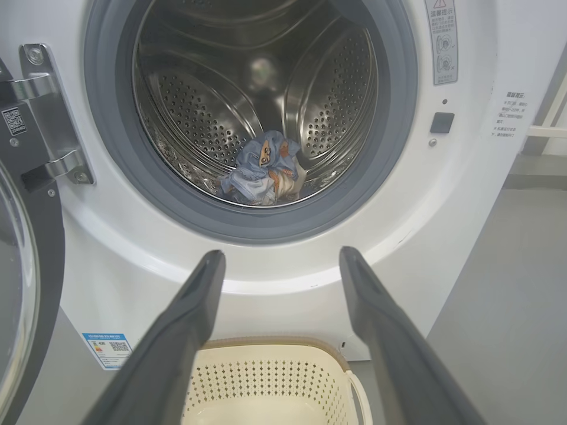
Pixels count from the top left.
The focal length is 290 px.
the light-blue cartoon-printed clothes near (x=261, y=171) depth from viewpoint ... 46.6 centimetres
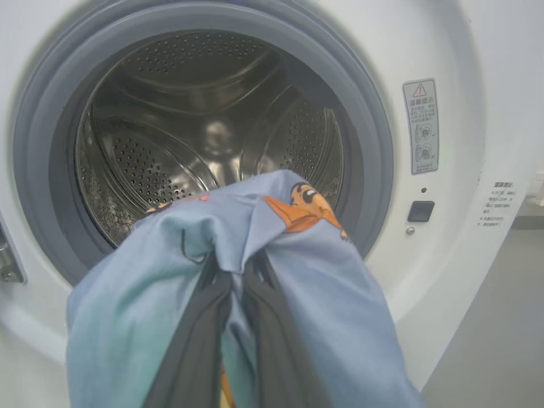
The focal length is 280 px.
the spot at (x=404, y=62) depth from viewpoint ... 22.2 centimetres
